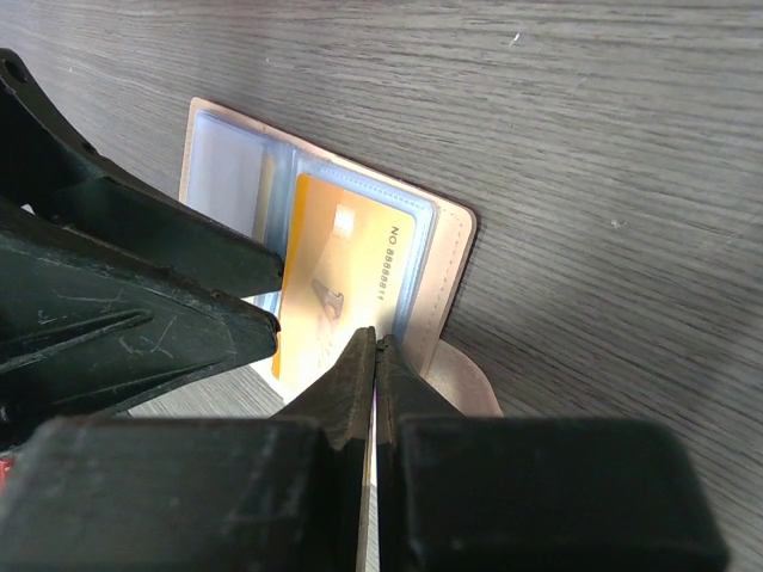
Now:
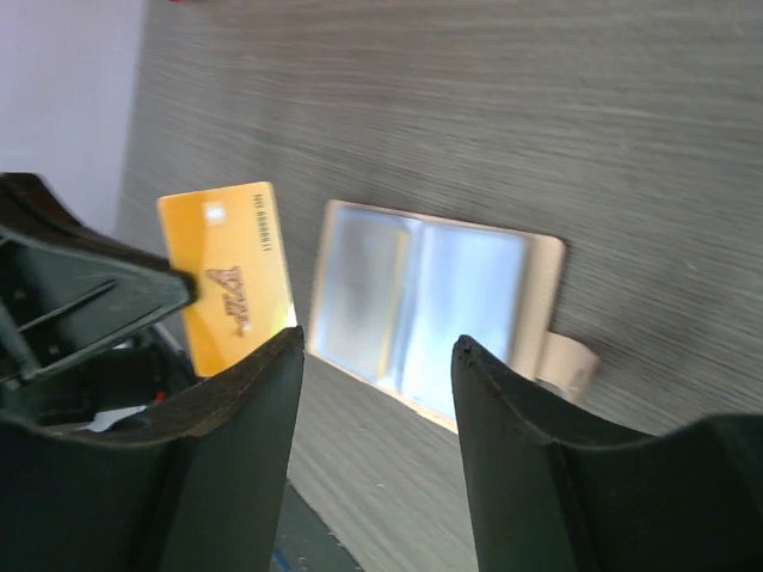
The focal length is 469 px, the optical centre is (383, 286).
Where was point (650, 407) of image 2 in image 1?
hidden
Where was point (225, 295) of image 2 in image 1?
moved
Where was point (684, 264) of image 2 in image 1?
[604, 220]
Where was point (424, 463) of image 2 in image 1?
hidden
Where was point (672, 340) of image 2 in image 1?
[588, 336]
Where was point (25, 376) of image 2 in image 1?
moved
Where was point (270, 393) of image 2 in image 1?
on the gripper
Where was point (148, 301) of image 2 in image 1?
moved
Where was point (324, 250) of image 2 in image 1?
hidden
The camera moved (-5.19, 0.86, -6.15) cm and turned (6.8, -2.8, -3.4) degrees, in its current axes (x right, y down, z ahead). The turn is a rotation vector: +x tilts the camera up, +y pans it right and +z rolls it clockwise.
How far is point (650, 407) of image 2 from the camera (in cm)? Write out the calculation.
Match in image 1: hidden, so can't triangulate
Estimated depth ~ 17.5 cm
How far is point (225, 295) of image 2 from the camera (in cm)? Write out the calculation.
Match in image 1: it moved, so can't triangulate
Estimated depth ~ 21.1 cm
